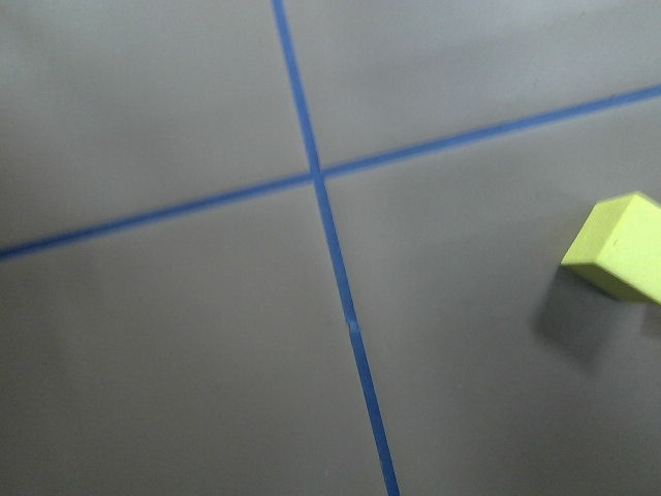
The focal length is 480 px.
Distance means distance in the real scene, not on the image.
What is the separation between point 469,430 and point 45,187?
431 millimetres

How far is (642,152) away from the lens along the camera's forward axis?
1.357 ft

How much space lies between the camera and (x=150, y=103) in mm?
433

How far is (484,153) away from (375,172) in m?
0.096

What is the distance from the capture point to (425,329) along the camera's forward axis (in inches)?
16.33

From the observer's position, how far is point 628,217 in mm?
355

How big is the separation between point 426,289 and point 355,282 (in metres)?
0.061

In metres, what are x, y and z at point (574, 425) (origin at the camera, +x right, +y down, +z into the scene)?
(0.206, 0.148, 0.406)

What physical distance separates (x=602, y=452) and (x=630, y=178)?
0.235 meters

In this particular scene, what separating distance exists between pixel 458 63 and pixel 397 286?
0.669 feet

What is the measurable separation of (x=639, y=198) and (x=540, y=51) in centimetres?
15.8

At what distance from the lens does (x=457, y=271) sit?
1.364 feet

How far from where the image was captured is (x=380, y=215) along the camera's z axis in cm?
42.1

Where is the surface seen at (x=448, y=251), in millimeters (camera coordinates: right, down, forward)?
(102, 1, 417)

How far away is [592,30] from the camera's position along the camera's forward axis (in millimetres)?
420

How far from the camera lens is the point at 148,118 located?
17.02 inches

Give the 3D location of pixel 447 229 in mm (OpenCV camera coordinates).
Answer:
(101, -18, 418)

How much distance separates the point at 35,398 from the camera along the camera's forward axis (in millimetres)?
425
